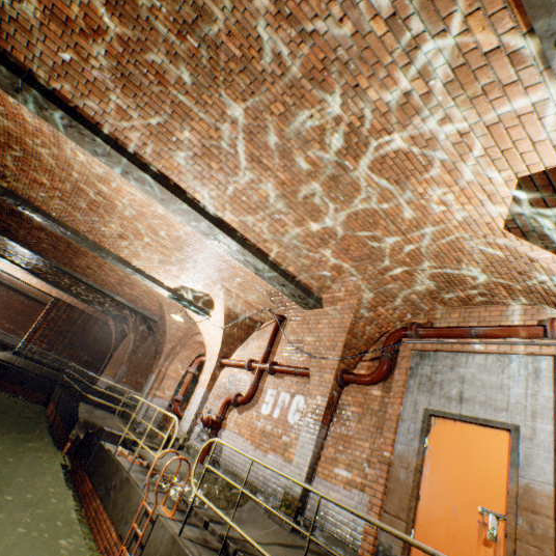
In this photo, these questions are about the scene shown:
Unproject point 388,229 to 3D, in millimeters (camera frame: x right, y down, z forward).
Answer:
(1602, -711, 4935)

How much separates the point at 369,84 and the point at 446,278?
347 centimetres

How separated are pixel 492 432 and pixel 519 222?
9.25 ft

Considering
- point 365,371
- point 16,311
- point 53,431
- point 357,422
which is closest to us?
point 357,422

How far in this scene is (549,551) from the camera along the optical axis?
146 inches

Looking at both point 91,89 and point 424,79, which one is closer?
point 424,79

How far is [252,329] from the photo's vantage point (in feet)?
34.9

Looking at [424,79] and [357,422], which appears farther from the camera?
[357,422]

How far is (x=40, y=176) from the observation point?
724 cm

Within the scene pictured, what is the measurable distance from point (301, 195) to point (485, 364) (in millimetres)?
3734

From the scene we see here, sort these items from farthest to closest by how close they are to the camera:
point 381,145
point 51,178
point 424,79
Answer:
point 51,178
point 381,145
point 424,79

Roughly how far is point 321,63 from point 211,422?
8499 mm

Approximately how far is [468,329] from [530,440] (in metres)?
1.69

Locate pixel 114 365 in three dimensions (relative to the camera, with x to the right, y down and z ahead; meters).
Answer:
(-10.28, 5.48, 20.39)

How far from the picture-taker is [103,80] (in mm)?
4055

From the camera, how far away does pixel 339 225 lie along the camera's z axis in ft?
17.0

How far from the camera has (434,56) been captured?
2.69 m

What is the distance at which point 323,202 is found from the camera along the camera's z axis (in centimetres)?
488

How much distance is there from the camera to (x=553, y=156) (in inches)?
117

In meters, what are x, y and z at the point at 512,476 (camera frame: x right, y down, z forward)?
(2.84, 2.40, 4.22)

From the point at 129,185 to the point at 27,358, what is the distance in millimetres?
19031

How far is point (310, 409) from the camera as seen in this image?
22.6ft
